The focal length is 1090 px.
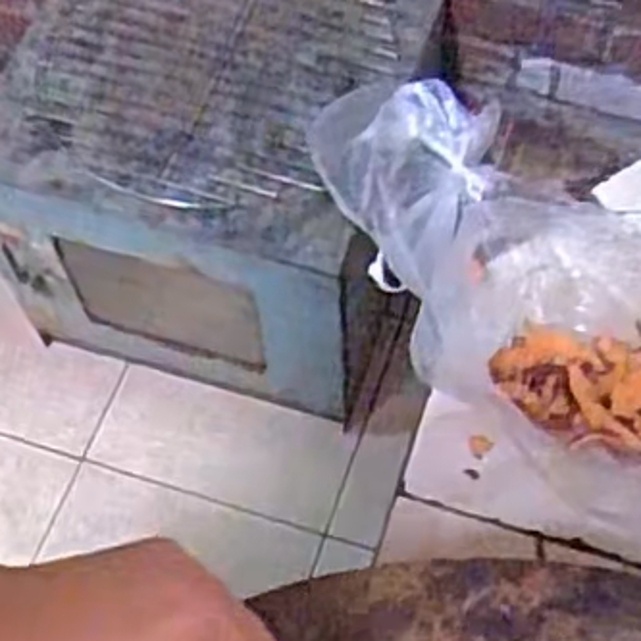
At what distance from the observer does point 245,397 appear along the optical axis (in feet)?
4.498

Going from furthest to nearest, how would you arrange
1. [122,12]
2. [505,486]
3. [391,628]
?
[122,12]
[505,486]
[391,628]

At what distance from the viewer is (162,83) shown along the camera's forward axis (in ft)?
3.641

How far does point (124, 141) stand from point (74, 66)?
11.2cm

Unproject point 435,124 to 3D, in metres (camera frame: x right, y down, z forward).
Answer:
(0.055, -0.092, 0.511)

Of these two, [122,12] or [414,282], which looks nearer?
[414,282]

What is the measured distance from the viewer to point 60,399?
1.421 metres

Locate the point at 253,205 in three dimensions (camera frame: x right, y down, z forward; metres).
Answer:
(-0.062, -0.108, 1.030)

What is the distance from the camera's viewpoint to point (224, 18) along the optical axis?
115.0cm

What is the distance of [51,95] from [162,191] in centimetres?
15.9

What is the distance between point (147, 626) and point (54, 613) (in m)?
0.032

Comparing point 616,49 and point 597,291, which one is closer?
point 597,291

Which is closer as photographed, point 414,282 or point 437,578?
point 437,578

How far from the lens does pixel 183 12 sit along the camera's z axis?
3.792 ft

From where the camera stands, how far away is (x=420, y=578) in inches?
14.43

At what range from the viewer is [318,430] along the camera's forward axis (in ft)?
4.498

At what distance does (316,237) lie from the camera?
1.017 metres

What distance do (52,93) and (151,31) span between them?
127mm

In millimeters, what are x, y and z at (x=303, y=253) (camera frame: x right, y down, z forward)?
(-15, -63, 1019)

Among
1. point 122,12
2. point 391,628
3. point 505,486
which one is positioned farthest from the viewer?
point 122,12

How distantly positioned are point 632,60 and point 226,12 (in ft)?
1.479

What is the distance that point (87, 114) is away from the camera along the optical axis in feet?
3.527

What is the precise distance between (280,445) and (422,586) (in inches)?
40.57
